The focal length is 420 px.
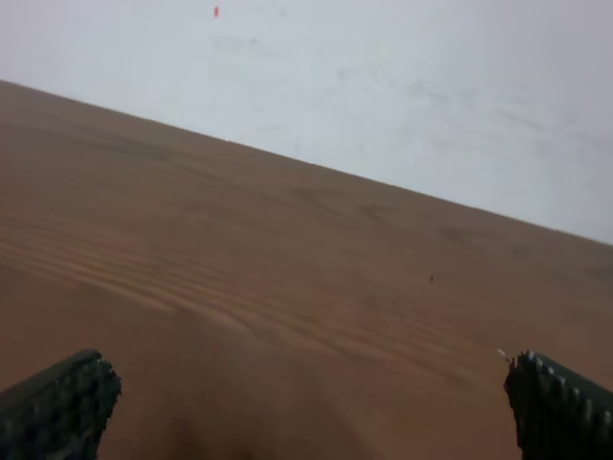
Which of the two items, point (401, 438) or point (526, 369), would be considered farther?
point (401, 438)

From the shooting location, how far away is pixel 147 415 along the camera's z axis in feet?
0.80

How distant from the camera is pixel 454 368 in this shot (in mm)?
334

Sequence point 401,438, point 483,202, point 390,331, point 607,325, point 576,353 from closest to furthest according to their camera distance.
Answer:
point 401,438
point 390,331
point 576,353
point 607,325
point 483,202

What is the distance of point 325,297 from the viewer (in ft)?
1.22

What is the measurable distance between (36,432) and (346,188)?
0.52 meters

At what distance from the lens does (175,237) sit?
1.297 ft

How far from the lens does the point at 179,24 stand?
547mm

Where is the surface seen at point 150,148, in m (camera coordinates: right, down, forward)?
(-0.201, -0.105, 0.537)

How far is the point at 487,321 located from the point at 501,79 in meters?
0.32

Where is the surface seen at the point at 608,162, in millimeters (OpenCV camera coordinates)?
(417, -93, 559)

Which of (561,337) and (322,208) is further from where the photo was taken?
(322,208)

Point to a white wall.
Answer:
[438,88]

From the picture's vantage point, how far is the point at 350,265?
1.386 feet

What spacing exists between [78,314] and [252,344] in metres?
0.12

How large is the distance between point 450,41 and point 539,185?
244 mm

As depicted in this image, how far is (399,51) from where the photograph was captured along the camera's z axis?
52.7 centimetres

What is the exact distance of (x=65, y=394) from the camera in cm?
7.7
